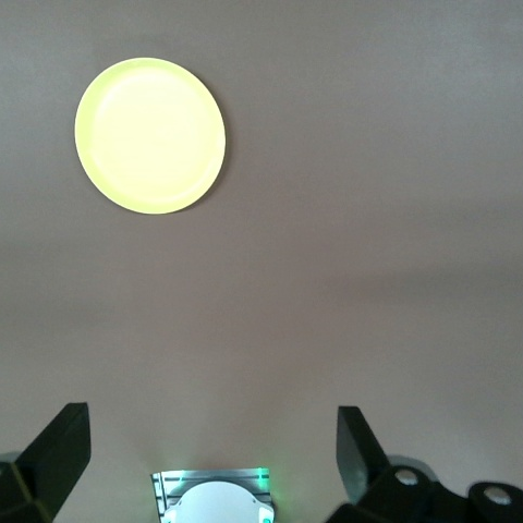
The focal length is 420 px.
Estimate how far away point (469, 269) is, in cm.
58.2
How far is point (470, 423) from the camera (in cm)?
66.3
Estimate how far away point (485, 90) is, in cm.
50.9
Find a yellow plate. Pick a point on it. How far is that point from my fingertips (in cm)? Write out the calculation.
Where the fingertips would meet: pixel (217, 416), depth ≈ 16.4 cm
Yellow plate: pixel (149, 122), depth ≈ 52.4 cm
Ahead = object depth − fingertip depth = 52.4 − 16.4 = 36.0 cm
Right of the fingertips ≈ -10.9 cm
Down from the fingertips ≈ -23.5 cm
Total distance = √(ahead² + right² + down²) = √(36.0² + (-10.9)² + (-23.5)²) = 44.4 cm
